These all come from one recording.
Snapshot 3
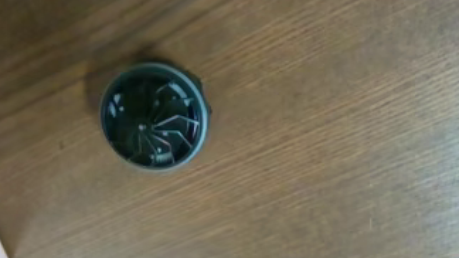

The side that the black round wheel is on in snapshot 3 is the left.
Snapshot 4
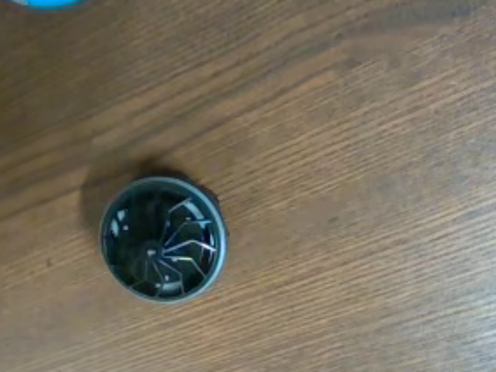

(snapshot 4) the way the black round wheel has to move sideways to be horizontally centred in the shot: right.
